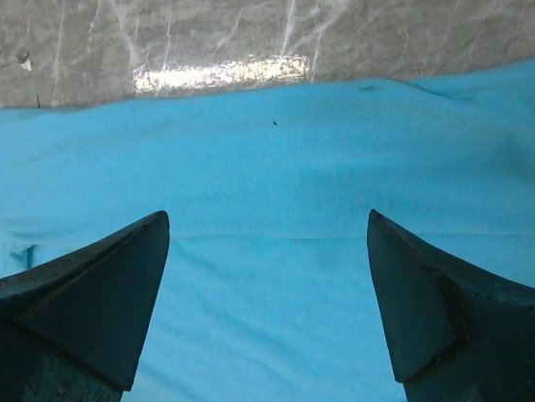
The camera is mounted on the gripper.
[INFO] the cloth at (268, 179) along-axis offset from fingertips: 7.3 centimeters
